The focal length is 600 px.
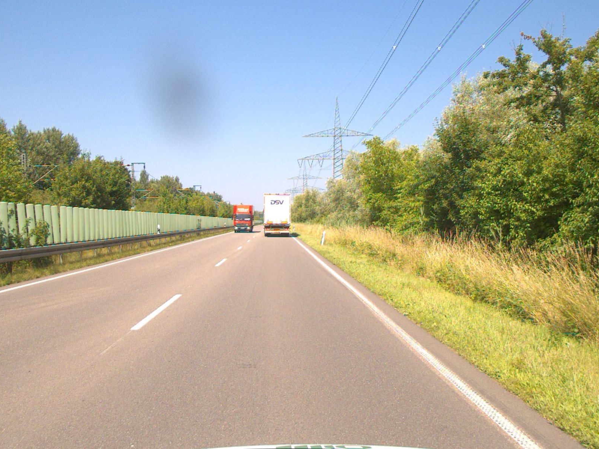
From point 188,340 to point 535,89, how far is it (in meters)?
17.7

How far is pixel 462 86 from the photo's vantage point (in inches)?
1277

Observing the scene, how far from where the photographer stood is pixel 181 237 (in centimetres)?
4632

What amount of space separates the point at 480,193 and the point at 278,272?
7.09 meters

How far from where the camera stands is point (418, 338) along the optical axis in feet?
26.8

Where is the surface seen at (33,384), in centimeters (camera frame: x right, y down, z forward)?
(-251, 144, 566)

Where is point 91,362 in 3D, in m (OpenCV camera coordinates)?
(-2.25, 1.42, 6.51)

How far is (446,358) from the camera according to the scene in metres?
6.91

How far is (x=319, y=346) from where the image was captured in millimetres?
7481

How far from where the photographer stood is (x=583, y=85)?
14.0m

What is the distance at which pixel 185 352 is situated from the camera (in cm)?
714

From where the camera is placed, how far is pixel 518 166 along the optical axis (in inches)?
651

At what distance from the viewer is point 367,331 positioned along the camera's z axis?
868cm

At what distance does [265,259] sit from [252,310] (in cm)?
1363

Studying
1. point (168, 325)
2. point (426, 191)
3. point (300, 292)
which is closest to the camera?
point (168, 325)

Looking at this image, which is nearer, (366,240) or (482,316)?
(482,316)

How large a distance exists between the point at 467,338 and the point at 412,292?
15.9 ft

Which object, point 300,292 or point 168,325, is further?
point 300,292

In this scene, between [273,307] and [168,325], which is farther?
[273,307]

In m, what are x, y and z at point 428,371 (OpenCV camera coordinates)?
(1.34, 1.46, 6.32)

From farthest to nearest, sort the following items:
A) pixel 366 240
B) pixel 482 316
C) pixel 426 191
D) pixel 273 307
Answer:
1. pixel 366 240
2. pixel 426 191
3. pixel 273 307
4. pixel 482 316

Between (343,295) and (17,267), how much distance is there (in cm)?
1032

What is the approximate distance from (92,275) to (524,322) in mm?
12124
